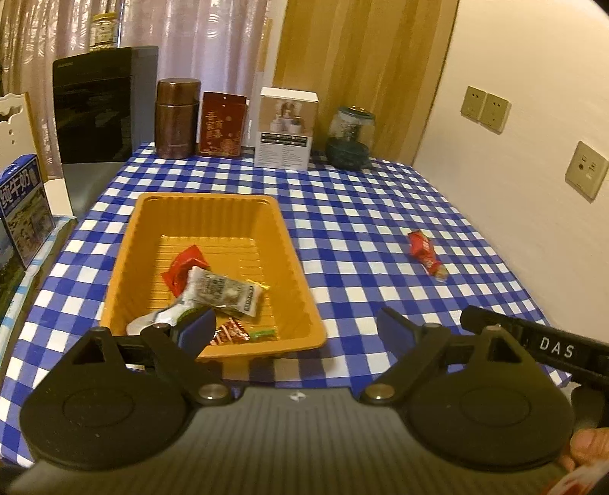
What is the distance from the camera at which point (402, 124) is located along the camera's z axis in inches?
31.68

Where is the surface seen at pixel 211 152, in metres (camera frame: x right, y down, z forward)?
(-0.213, -0.221, 0.670)

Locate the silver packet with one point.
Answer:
(152, 322)

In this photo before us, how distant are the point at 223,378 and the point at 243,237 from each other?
241mm

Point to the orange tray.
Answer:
(300,281)

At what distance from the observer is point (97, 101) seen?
0.64 metres

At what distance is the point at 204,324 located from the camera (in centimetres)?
11.7

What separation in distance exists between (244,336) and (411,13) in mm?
895

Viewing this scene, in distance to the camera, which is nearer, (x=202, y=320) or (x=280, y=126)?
(x=202, y=320)

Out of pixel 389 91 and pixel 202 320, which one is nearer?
pixel 202 320

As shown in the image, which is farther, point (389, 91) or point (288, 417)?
point (389, 91)

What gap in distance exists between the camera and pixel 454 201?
711mm

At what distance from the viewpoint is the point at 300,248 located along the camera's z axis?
0.46 metres

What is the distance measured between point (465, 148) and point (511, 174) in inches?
7.17

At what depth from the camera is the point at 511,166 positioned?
502mm

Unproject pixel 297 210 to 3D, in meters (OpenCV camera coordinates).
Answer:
(0.002, -0.059, 0.548)

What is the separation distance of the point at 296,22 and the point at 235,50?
2.859ft

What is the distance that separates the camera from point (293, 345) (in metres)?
0.24

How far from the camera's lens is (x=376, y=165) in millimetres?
826
